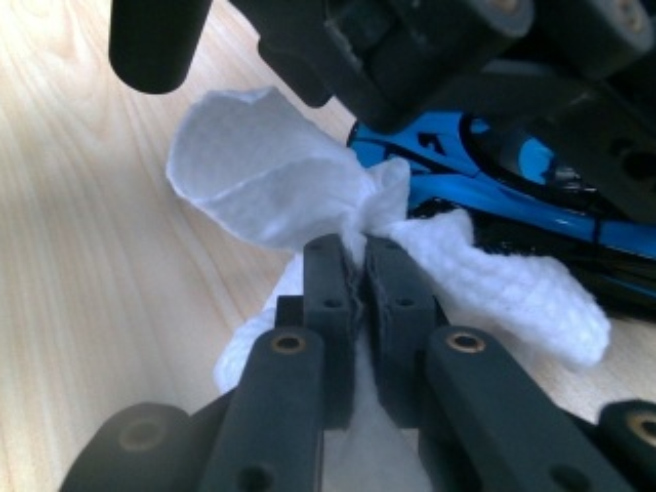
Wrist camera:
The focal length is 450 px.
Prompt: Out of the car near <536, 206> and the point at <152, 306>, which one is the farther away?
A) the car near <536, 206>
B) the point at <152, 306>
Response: B) the point at <152, 306>

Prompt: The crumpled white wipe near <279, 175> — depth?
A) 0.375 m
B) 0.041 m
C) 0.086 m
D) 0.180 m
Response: C) 0.086 m

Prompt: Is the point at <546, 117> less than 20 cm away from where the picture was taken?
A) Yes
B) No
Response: A) Yes

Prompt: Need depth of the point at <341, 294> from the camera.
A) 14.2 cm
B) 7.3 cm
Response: B) 7.3 cm

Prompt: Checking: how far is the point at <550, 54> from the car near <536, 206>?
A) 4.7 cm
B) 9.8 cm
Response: A) 4.7 cm

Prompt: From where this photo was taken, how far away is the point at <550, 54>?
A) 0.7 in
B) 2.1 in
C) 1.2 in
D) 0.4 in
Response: B) 2.1 in

